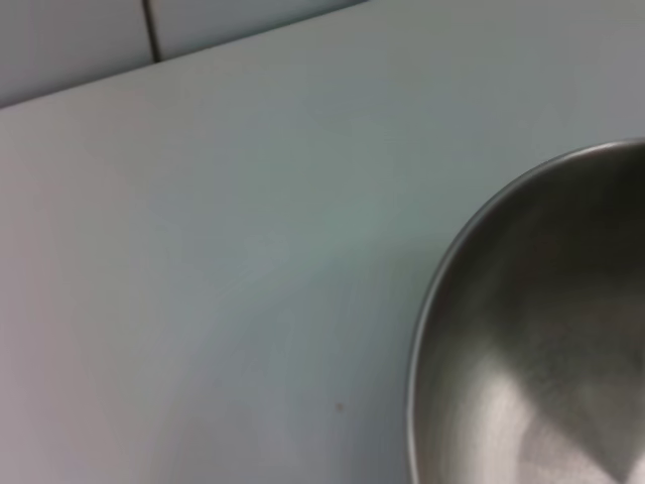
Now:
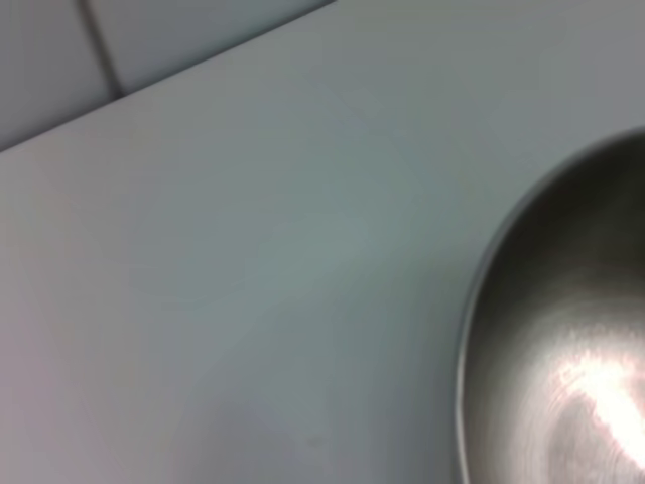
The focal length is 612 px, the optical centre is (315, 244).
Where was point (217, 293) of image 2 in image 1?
[239, 260]
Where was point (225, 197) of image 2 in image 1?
[255, 168]
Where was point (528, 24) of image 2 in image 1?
[560, 43]
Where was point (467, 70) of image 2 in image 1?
[499, 77]
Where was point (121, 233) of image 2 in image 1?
[149, 191]
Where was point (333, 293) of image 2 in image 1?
[353, 273]
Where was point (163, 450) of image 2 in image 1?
[173, 405]
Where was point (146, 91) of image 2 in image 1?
[186, 58]
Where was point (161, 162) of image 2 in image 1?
[195, 128]
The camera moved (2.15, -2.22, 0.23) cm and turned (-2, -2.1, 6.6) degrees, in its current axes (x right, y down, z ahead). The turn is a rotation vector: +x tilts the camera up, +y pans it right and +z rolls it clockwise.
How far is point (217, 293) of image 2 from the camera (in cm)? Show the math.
Same point in image 1: (239, 260)
Lens distortion: small
Without the rotation = (239, 260) rotated by (2, 2.1, -6.6) degrees = (263, 246)
Parallax in y = 246 - 293 = -47 px
Pixels from centre = 246 - 244 = 2 px
Depth = (focal length * move down - pixels from centre * move ahead) / parallax = (612 * (-2.22) - 2 * 0.23) / (-47) = (-1358.64 - 0.46) / (-47) = -1359.1 / (-47) = 28.9 cm
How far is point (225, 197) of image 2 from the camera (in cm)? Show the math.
Same point in image 1: (255, 168)
Lens distortion: small
Without the rotation = (255, 168) rotated by (2, 2.1, -6.6) degrees = (268, 153)
Parallax in y = 153 - 197 = -44 px
Pixels from centre = 153 - 244 = -91 px
Depth = (focal length * move down - pixels from centre * move ahead) / parallax = (612 * (-2.22) - (-91) * 0.23) / (-44) = (-1358.64 - (-20.93)) / (-44) = -1337.71 / (-44) = 30.4 cm
